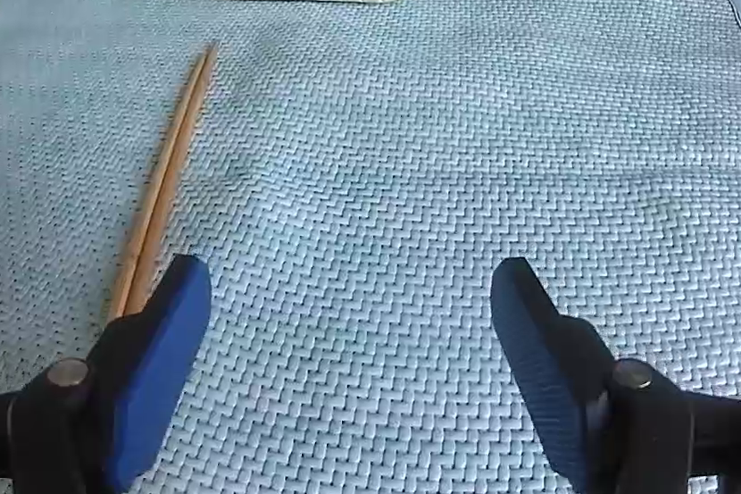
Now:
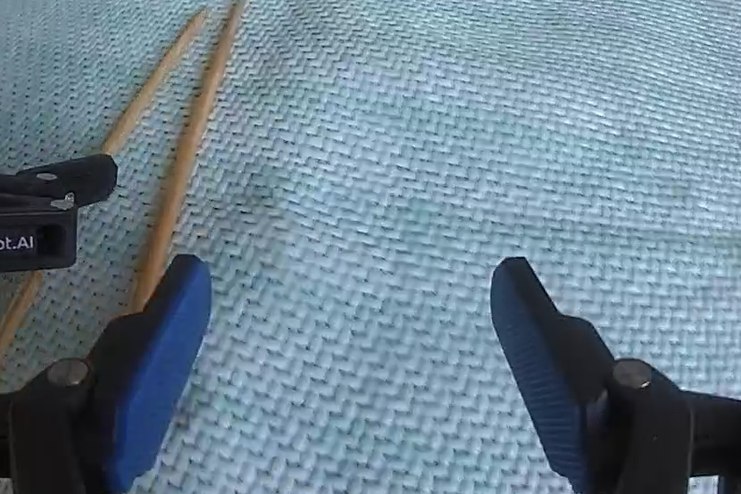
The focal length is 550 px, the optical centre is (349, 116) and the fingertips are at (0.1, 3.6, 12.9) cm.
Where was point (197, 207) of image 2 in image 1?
[192, 187]
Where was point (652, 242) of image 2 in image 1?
[550, 181]
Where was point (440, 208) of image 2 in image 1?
[377, 171]
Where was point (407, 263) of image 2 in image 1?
[354, 210]
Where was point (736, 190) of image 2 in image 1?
[626, 140]
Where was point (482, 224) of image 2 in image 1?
[410, 179]
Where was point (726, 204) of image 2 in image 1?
[617, 151]
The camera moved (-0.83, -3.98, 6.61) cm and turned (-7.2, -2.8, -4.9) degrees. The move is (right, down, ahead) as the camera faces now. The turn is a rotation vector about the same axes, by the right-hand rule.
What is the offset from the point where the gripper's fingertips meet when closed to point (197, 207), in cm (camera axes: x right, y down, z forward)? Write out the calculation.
In image 1: (192, 187)
Lens distortion: small
With the camera's turn undone = (192, 187) rotated by (7.2, 2.8, 4.9) degrees = (219, 105)
Disparity in y = 105 - 207 = -102 px
Pixels from centre = 105 - 116 = -11 px
Depth = (focal length × move down - pixels from centre × move ahead) / disparity = (550 × (-3.98) - (-11) × 6.61) / (-102) = (-2189 - (-72.71)) / (-102) = -2116.29 / (-102) = 20.7 cm
Right of the camera ≈ -5.9 cm
Down from the camera ≈ 3.6 cm
Offset = (right, down, depth) - fingertips = (-5.9, 3.6, 20.7) - (0.1, 3.6, 12.9) = (-6.0, 0.0, 7.8) cm
Between the fingers? no
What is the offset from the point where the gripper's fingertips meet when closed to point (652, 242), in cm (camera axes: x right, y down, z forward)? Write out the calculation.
In image 1: (550, 181)
Lens distortion: too large to triangulate
Estimated depth ≈ 18.4 cm
Right of the camera ≈ 11.6 cm
Down from the camera ≈ 4.8 cm
Offset = (right, down, depth) - fingertips = (11.6, 4.8, 18.4) - (0.1, 3.6, 12.9) = (11.5, 1.2, 5.5) cm
Between the fingers? no
